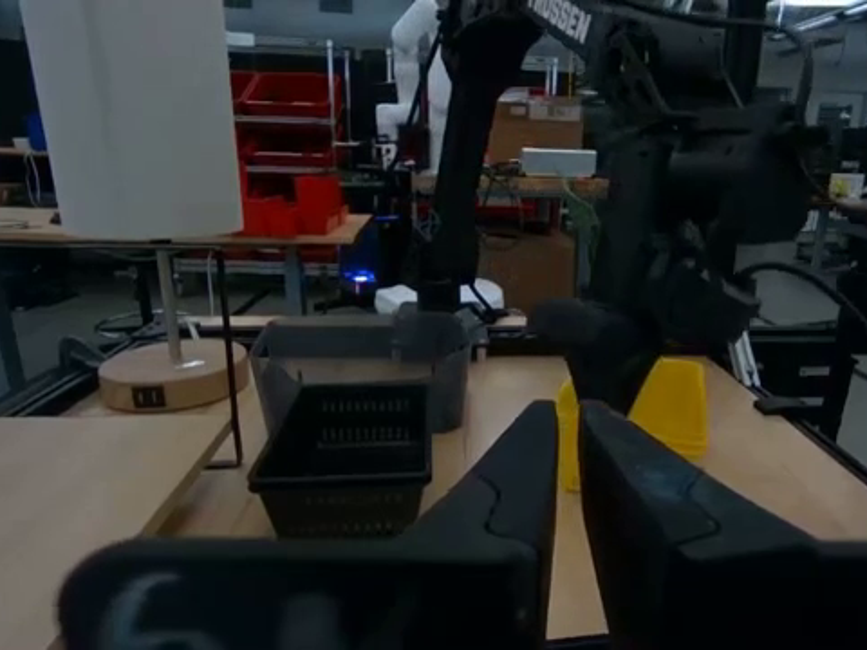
**Give the distance from the end effector fingertips to the black basket near (331,479). Use centimeters. Round it.**
30

